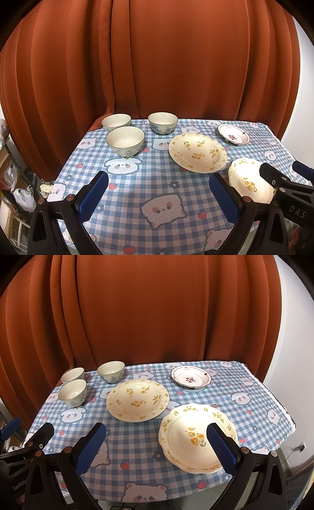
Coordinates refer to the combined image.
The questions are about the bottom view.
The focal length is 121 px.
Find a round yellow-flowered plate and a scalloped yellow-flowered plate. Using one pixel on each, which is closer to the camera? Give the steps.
Round yellow-flowered plate: pixel (137, 400), depth: about 41.9 cm
Scalloped yellow-flowered plate: pixel (196, 436), depth: about 30.0 cm
Depths: 30.0 < 41.9
Closer to the camera: scalloped yellow-flowered plate
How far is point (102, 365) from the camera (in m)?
0.510
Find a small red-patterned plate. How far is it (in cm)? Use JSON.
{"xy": [190, 378], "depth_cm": 52.7}
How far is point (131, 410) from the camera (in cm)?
37.6
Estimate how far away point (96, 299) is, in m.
0.376
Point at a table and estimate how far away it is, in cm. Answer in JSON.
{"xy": [245, 411], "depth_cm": 36.1}
